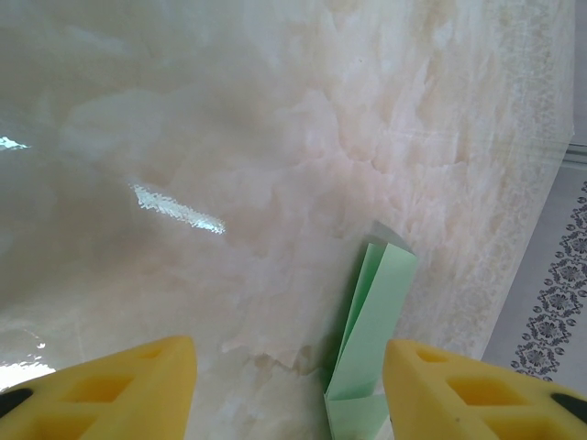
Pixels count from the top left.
distance left right from fingers to the paper @ (358, 412)?
It's 5.1 cm to the right.
Give the vertical distance between the gripper's pointing direction and the paper @ (358, 412) in the hand-mounted camera view.
Jog 17.2 cm down.
How much approach distance remains between the fingertips and the paper @ (358, 412)?
10.9 cm or so.
